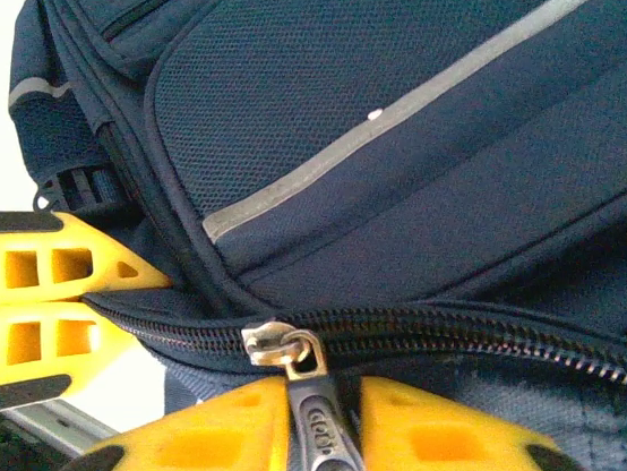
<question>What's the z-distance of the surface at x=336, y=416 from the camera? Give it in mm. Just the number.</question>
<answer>85</answer>
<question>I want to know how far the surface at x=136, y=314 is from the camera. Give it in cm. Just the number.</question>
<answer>11.0</answer>
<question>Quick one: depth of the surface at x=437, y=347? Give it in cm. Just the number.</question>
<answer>8.9</answer>
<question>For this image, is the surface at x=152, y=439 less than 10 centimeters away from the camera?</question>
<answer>yes</answer>
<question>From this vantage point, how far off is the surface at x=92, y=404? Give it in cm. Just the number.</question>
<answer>34.9</answer>
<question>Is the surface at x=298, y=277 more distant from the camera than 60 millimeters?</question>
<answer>yes</answer>
